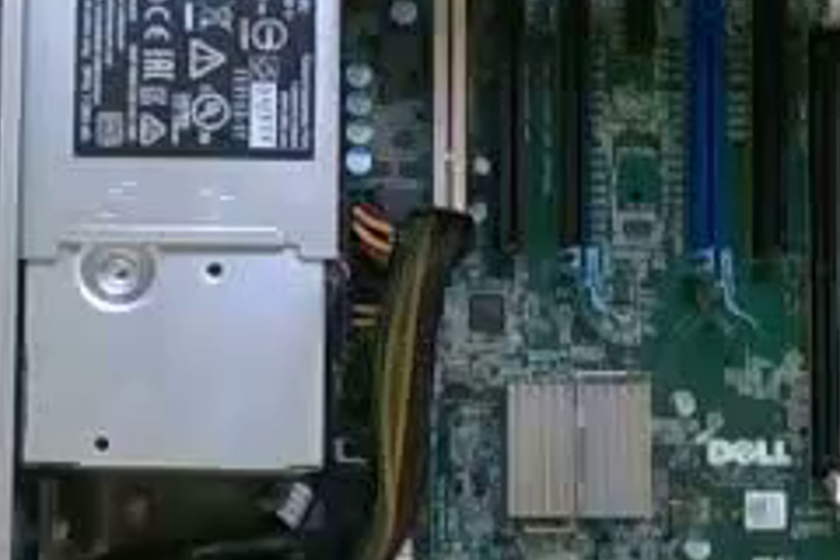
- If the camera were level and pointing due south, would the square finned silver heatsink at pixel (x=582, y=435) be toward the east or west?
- West
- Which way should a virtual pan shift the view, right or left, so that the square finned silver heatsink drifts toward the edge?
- Left
